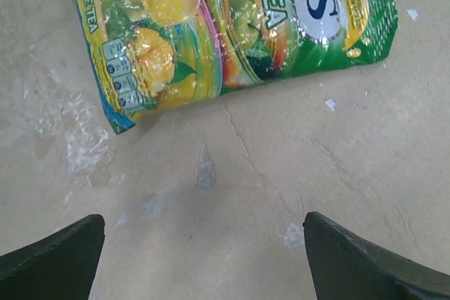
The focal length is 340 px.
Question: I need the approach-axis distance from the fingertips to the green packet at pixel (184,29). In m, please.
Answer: Approx. 0.075 m.

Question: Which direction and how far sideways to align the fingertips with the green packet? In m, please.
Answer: Left by 0.009 m.

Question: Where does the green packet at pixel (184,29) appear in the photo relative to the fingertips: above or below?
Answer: Above.

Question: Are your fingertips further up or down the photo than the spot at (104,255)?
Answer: Up.

